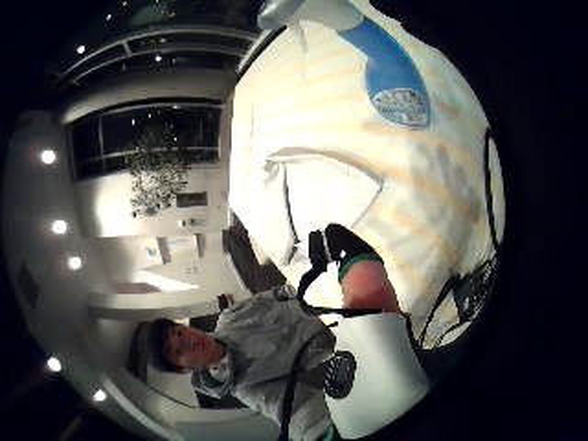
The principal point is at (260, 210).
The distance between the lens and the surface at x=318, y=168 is 282 millimetres.
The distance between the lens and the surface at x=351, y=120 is 210 millimetres.
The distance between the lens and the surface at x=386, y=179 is 175 millimetres.
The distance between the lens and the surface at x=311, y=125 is 304 millimetres.
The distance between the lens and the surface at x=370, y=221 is 210 millimetres.
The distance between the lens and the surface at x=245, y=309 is 552 millimetres.
